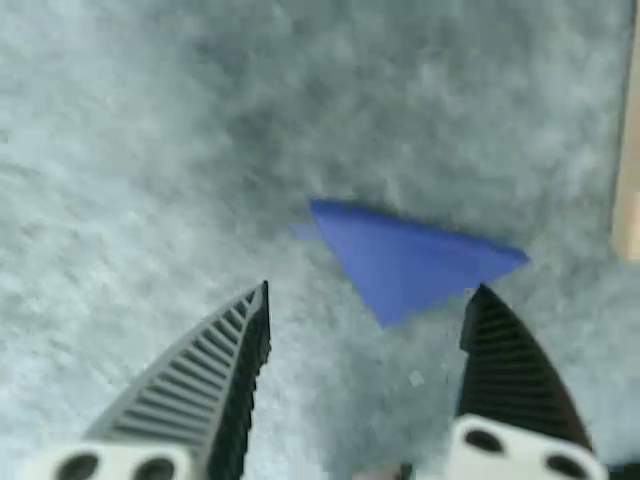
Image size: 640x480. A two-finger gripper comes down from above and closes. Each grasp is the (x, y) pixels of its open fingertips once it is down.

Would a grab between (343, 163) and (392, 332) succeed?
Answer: Yes

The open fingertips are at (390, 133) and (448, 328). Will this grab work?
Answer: Yes

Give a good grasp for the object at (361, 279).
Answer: [[344, 336], [460, 175]]

